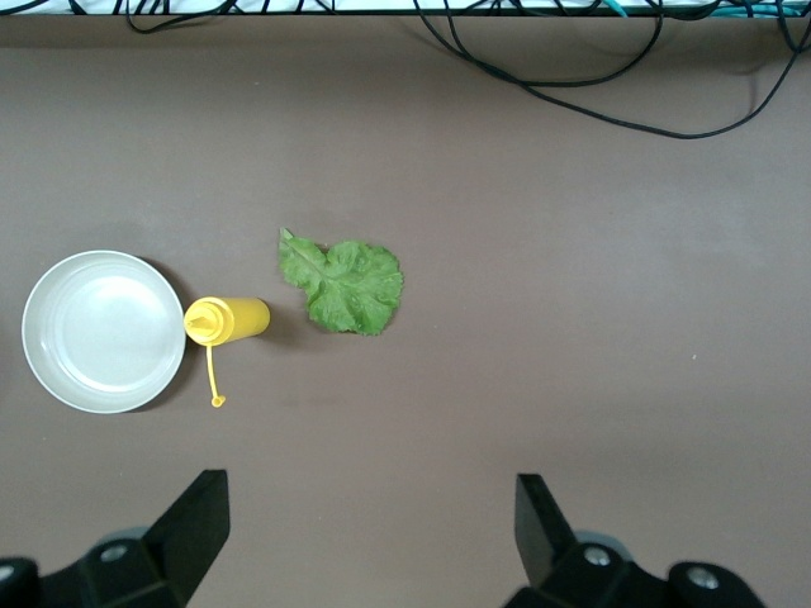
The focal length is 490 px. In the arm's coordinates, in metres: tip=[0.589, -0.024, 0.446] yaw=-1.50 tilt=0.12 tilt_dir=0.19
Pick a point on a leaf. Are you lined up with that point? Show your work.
Leaf: at (350, 284)
Going straight down, the gripper lands at: (402, 356)
Error right in the image ≈ -0.062 m
Error up in the image ≈ 0.091 m
Image right, in the arm's axes = (cos(yaw), sin(yaw)) = (cos(-1.50), sin(-1.50)) = (0.071, -0.997)
Image up, in the arm's axes = (-sin(yaw), cos(yaw)) = (0.997, 0.071)
Move = error right * image right + error up * image up = -0.062 * (0.071, -0.997) + 0.091 * (0.997, 0.071) = (0.086, 0.068) m
Goal = tip + move = (0.589, -0.024) + (0.086, 0.068) = (0.675, 0.044) m
Distance to move = sqrt(0.086^2 + 0.068^2) = 0.110 m
Lined up (within 0.02 m)? 0.110 >= 0.02, so no
